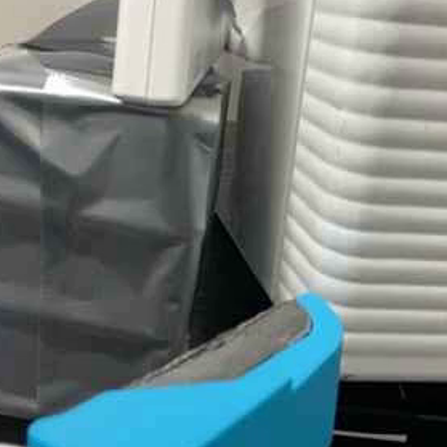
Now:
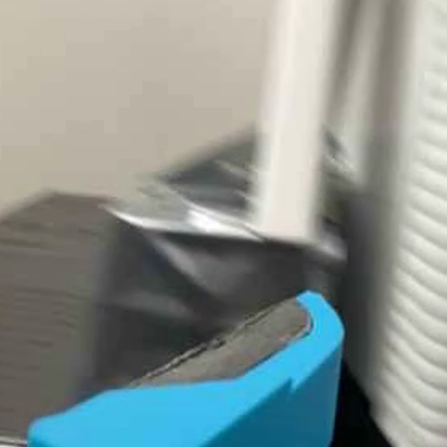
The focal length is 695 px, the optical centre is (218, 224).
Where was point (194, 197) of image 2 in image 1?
[51, 58]
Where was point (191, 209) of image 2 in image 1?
[43, 69]
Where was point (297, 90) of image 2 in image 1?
out of view
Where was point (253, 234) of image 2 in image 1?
[119, 99]
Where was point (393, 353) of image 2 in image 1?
[287, 240]
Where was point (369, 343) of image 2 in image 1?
[265, 234]
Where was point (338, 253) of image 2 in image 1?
[221, 121]
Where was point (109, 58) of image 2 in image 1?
out of view
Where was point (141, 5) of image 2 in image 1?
out of view
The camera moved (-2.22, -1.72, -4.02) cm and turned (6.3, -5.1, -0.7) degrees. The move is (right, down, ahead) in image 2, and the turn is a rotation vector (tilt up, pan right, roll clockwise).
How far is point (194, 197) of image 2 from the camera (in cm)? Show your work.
In image 1: (51, 58)
Lens distortion: small
Corrected for the turn = (51, 58) rotated by (-6.3, 5.1, 0.7) degrees = (119, 138)
Parallax in x = 119 - 194 = -75 px
Pixels from centre = 119 - 218 = -99 px
Depth = (focal length * move right - pixels from centre * move ahead) / parallax = (695 * (-2.22) - (-99) * (-4.02)) / (-75) = (-1542.9 - 397.98) / (-75) = -1940.88 / (-75) = 25.9 cm
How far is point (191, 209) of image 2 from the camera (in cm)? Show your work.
In image 1: (43, 69)
Lens distortion: small
Corrected for the turn = (43, 69) rotated by (-6.3, 5.1, 0.7) degrees = (111, 148)
Parallax in x = 111 - 191 = -80 px
Pixels from centre = 111 - 218 = -107 px
Depth = (focal length * move right - pixels from centre * move ahead) / parallax = (695 * (-2.22) - (-107) * (-4.02)) / (-80) = (-1542.9 - 430.14) / (-80) = -1973.04 / (-80) = 24.7 cm
